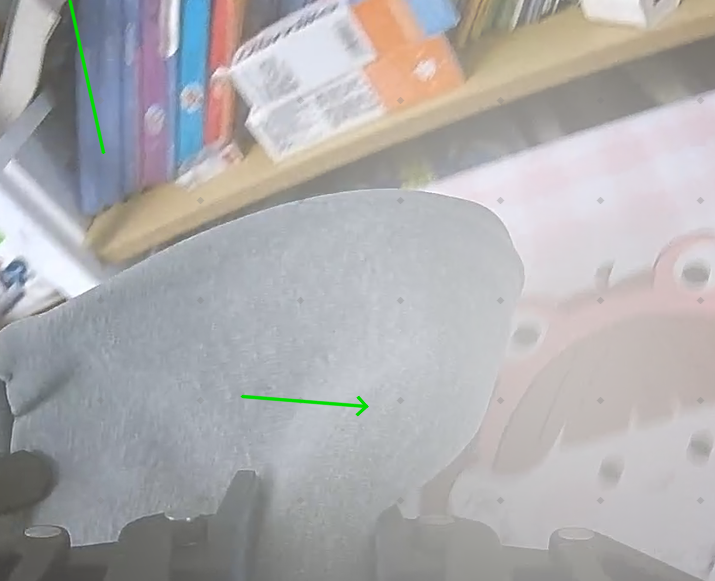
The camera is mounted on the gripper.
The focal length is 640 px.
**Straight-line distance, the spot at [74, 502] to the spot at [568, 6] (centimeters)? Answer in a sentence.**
In the real scene, the spot at [74, 502] and the spot at [568, 6] are separated by 41.3 cm, point to point.

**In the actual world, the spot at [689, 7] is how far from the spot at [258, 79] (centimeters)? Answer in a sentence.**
The spot at [689, 7] and the spot at [258, 79] are 28.1 cm apart.

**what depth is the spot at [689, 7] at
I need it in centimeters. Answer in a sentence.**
Judging by eye, the spot at [689, 7] is 33.2 cm from the camera.

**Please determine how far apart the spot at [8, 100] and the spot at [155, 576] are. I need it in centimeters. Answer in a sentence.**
The spot at [8, 100] and the spot at [155, 576] sit about 46.3 cm from each other.

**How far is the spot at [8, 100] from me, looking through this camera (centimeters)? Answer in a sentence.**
From the viewpoint of this photo, the spot at [8, 100] is 42.1 cm away.

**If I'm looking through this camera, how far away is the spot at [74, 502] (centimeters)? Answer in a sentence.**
The range from the camera to the spot at [74, 502] is 16.1 cm.

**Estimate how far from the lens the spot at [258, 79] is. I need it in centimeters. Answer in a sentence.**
In this image, the depth of the spot at [258, 79] is roughly 39.3 cm.

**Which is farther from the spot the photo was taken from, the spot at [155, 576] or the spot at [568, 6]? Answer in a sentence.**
For the spot at [155, 576] versus the spot at [568, 6], the deeper object is the spot at [568, 6].

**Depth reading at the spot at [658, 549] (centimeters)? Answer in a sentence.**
From the lens, the spot at [658, 549] is about 19.3 cm away.

